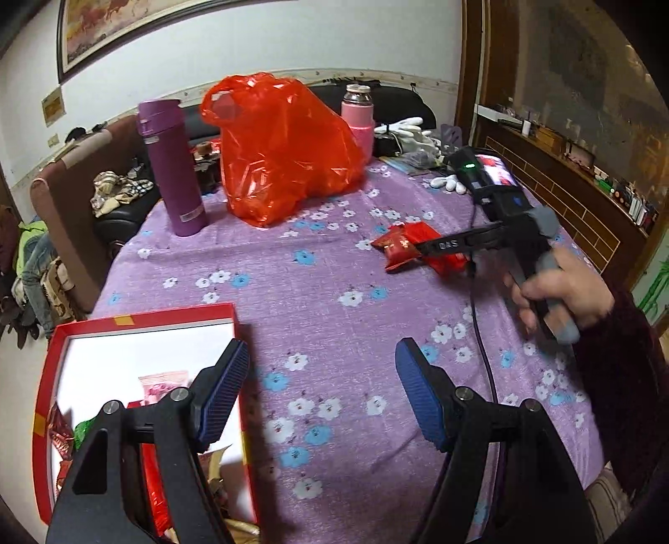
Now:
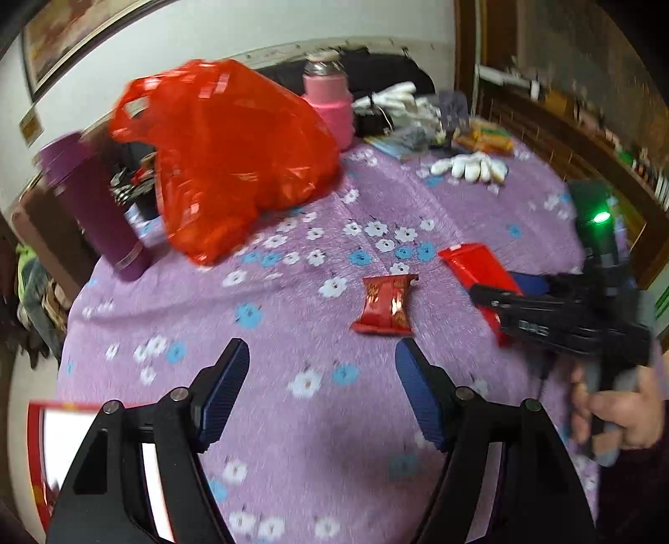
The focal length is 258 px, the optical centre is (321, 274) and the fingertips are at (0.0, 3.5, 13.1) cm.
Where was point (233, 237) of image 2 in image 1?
[287, 209]
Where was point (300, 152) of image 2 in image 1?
[340, 157]
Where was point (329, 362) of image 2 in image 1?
[367, 285]
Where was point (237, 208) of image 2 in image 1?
[294, 188]
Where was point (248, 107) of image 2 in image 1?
[308, 117]
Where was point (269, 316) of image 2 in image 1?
[321, 258]
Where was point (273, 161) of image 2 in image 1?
[321, 160]
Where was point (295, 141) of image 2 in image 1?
[337, 148]
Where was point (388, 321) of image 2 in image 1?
[407, 261]
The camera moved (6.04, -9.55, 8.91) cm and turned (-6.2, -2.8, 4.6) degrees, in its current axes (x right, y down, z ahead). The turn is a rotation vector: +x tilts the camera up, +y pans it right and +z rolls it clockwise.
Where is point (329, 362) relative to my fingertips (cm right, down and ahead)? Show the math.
In image 1: (367, 285)
Lens distortion: small
Corrected for the turn = (367, 285) rotated by (6.2, 2.8, -4.6) degrees = (380, 253)
Shift in y = 253 - 362 = -109 px
Pixels from centre = 253 - 274 = -21 px
Depth = (focal length * move down - pixels from centre * move ahead) / shift = (258 * (-9.55) - (-21) * 8.91) / (-109) = (-2463.9 - (-187.11)) / (-109) = -2276.79 / (-109) = 20.9 cm
Right of the camera ~ 0.6 cm
Down from the camera ~ 7.4 cm
From the fingertips = (right, down, depth) - fingertips = (0.6, 7.4, 20.9) - (0.0, 3.5, 13.1) = (0.6, 3.9, 7.8) cm
Would the fingertips close on that exact spot? no
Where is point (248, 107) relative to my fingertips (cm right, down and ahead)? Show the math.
In image 1: (308, 117)
Lens distortion: too large to triangulate
Depth ~ 24.5 cm
Right of the camera ~ -8.5 cm
Down from the camera ~ -19.3 cm
From the fingertips = (right, down, depth) - fingertips = (-8.5, -19.3, 24.5) - (0.0, 3.5, 13.1) = (-8.5, -22.8, 11.4) cm
Would the fingertips close on that exact spot? no
